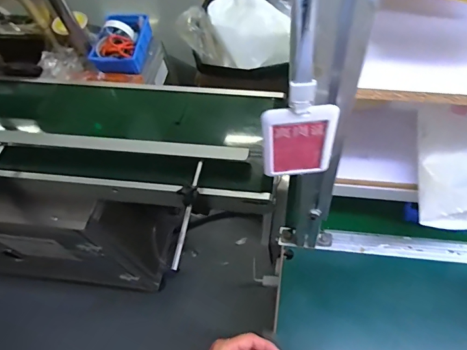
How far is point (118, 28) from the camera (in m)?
1.078
